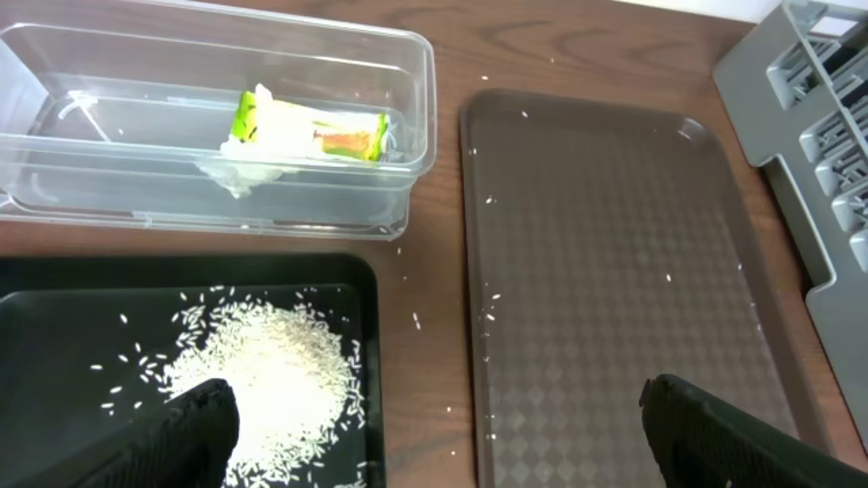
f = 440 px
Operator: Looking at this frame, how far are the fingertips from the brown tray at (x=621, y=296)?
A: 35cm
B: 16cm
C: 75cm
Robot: A
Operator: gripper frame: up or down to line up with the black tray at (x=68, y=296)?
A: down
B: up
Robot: A
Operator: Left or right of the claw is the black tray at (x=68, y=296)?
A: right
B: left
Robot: B
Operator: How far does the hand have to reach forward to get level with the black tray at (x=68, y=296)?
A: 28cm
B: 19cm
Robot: B
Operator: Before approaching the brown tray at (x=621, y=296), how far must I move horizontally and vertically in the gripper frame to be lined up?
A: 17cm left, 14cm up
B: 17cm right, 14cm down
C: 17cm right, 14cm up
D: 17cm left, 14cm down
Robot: B
